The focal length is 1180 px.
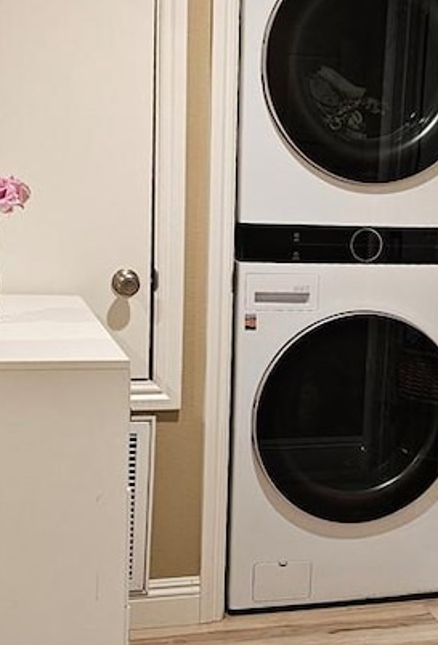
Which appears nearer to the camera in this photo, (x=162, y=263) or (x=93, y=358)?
(x=93, y=358)

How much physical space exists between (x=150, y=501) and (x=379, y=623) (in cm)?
77

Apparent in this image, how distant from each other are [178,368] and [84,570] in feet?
3.34

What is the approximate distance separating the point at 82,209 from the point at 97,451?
3.30ft

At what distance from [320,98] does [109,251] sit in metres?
0.72

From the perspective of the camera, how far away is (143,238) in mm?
3181

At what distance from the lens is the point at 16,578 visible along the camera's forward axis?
7.42 ft

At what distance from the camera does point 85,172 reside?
10.2ft

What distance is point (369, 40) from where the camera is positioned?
332 centimetres

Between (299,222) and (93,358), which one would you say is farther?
(299,222)

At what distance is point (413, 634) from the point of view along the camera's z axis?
3.30 metres

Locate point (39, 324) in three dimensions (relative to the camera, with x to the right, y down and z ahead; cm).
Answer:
(-39, 1, 260)

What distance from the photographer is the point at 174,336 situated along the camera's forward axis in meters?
3.23

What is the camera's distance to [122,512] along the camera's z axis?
2314 millimetres

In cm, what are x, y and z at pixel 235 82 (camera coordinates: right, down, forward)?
(4, -63, 320)

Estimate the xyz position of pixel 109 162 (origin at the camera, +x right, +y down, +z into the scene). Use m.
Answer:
(-0.28, -0.41, 3.13)

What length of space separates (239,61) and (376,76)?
0.40m

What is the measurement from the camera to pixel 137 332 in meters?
3.21

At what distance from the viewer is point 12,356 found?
87.2 inches

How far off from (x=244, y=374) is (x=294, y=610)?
729 millimetres
